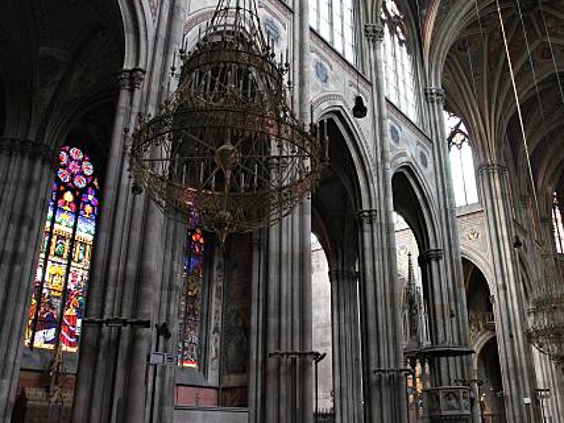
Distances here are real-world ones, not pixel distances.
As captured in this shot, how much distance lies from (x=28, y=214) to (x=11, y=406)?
3.89 metres

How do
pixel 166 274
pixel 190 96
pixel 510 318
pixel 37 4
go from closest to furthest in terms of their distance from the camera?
pixel 190 96
pixel 166 274
pixel 37 4
pixel 510 318

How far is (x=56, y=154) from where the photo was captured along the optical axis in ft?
44.3

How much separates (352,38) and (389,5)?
12.8ft

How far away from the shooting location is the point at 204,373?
14419 mm

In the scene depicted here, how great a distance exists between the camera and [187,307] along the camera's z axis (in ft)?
49.1

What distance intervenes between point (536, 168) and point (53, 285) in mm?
26455

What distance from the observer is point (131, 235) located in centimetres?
783

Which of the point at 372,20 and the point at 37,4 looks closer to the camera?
the point at 37,4

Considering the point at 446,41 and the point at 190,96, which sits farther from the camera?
the point at 446,41

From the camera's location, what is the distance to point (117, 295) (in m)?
7.53

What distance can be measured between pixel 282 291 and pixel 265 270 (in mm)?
675

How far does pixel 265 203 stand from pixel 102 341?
2.73 m

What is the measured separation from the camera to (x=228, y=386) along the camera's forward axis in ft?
46.5

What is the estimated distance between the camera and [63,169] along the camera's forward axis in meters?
15.2

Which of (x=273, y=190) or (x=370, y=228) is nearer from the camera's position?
(x=273, y=190)

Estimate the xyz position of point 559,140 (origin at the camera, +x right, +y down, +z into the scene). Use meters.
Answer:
(15.73, -4.03, 30.68)

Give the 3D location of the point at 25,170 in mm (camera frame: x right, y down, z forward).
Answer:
(-5619, -910, 12805)

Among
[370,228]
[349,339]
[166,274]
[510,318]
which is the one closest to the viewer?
[166,274]

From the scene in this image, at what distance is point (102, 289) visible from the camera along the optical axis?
298 inches

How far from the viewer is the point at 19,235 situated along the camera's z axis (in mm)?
12288

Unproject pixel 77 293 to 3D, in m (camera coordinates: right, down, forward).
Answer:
(-5.03, 2.00, 14.35)

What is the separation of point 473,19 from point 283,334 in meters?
16.8
